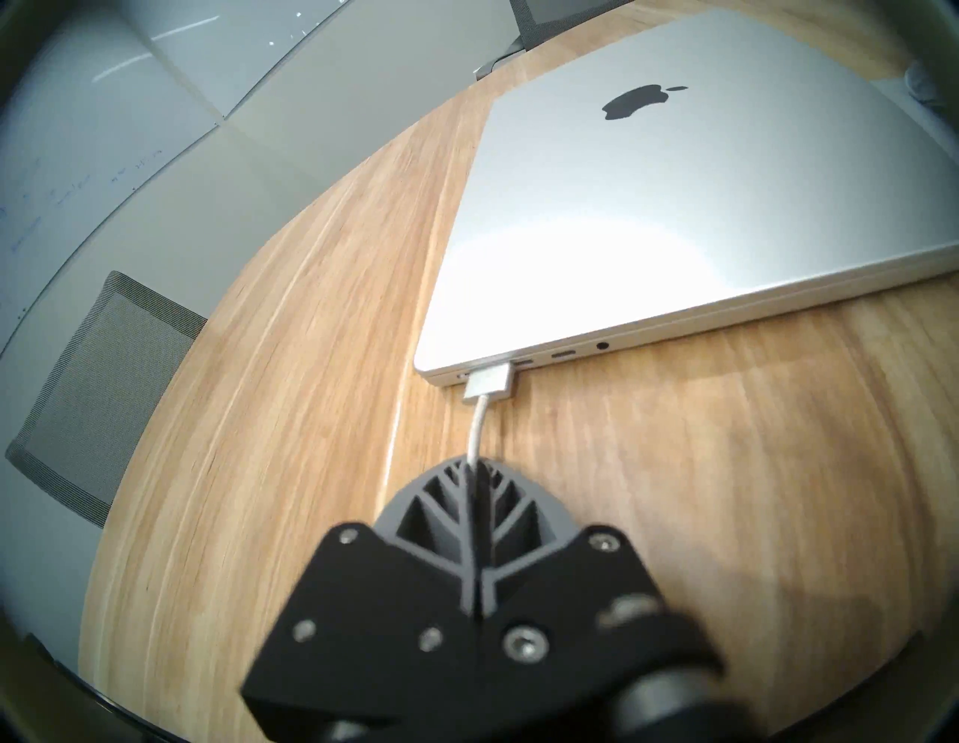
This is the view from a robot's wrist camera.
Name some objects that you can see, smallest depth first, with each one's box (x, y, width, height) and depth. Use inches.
- silver laptop: [414, 10, 545, 375]; 4.7 in
- gray mesh chair: [475, 0, 156, 81]; 37.2 in

